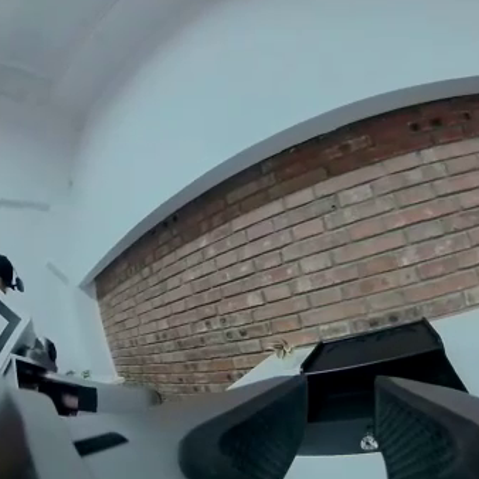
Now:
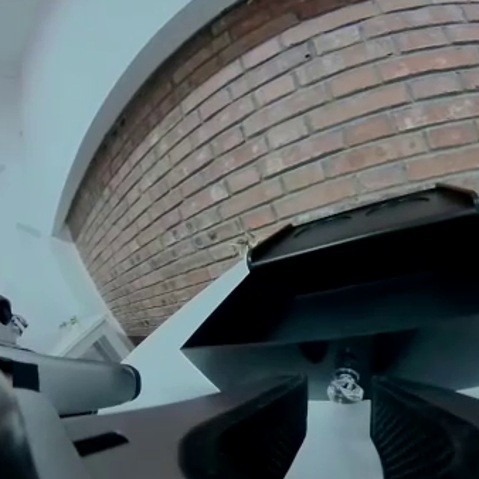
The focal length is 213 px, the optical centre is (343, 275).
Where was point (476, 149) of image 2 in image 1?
[456, 276]
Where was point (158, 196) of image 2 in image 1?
[198, 290]
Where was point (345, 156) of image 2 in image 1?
[358, 284]
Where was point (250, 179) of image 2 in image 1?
[283, 293]
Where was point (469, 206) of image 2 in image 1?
[439, 343]
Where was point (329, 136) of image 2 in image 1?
[347, 269]
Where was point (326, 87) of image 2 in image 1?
[346, 232]
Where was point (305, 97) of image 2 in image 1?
[330, 238]
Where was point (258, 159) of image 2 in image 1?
[291, 279]
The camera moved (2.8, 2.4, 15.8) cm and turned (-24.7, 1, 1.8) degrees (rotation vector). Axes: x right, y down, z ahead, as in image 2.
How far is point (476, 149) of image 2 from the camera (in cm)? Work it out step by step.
In image 1: (456, 276)
Lens distortion: too large to triangulate
Depth by eye ≈ 39.3 cm
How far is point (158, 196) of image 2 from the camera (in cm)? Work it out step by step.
In image 1: (198, 290)
Lens distortion: too large to triangulate
Depth by eye ≈ 60.0 cm
